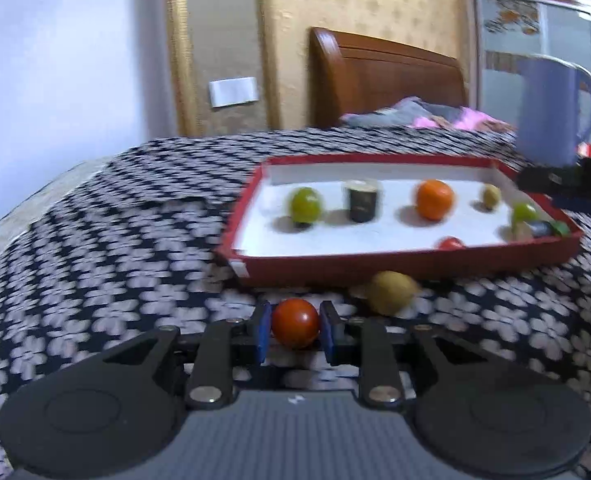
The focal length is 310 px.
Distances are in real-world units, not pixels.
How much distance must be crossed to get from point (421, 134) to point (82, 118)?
0.92m

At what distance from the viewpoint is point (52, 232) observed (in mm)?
309

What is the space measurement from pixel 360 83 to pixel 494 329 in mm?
1352

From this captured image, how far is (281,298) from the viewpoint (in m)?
0.21

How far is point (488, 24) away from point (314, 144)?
3577 mm

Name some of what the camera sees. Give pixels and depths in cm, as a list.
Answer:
- floral cloth (101,283): 22.3 cm
- small red tomato (295,328): 13.4 cm
- dark cylinder (362,201): 27.4 cm
- red tray (407,263): 19.6 cm
- yellowish oval fruit (391,297): 17.1 cm

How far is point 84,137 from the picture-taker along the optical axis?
2.331ft

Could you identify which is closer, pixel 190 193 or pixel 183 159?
pixel 190 193

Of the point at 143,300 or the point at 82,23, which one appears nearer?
the point at 143,300

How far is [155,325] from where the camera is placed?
0.18m

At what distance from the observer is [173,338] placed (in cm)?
8.5

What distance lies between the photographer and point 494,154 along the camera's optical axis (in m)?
0.49

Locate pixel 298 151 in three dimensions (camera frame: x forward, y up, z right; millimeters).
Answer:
(509, 151, 5)

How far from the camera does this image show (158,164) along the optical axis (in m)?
0.52

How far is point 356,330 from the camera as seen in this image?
9.9cm

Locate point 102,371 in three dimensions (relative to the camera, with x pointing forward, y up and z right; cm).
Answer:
(6.2, -3.5, -5.0)

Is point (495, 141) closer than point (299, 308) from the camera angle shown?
No

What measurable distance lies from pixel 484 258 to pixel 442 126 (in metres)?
1.04
